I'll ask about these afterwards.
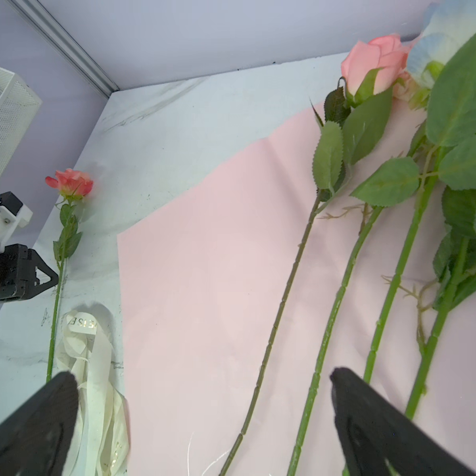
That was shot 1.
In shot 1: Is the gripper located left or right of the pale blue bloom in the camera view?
left
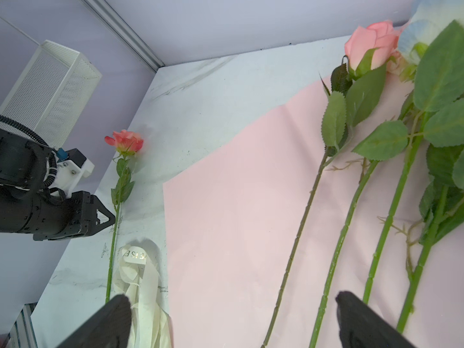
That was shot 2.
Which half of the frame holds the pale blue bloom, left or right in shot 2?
right
